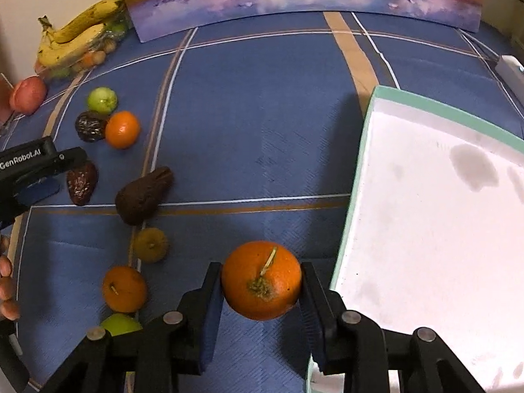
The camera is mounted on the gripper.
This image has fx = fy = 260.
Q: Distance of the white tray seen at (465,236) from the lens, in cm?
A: 14.8
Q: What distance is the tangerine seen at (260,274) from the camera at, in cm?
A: 9.6
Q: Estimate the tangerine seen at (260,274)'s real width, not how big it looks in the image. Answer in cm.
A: 3.3
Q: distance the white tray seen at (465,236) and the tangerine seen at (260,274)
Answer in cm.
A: 16.5
